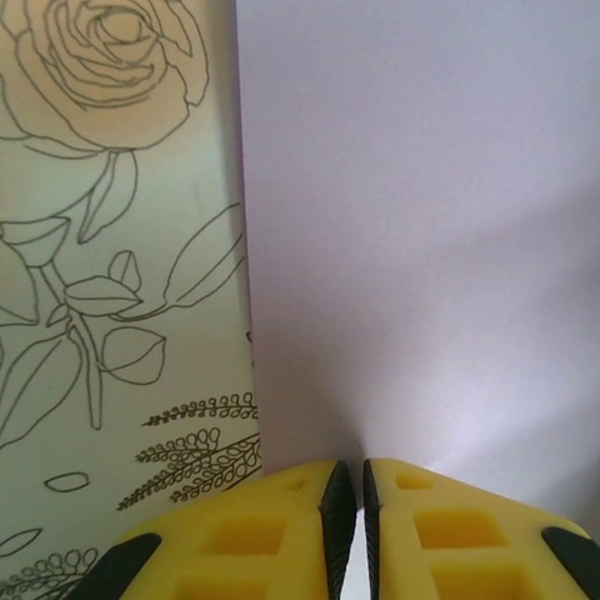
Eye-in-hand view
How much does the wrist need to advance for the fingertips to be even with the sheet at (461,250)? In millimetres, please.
About 21 millimetres.

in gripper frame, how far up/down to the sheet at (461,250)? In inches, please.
Up 1.5 inches.

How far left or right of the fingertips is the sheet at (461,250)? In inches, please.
Right 0.9 inches.

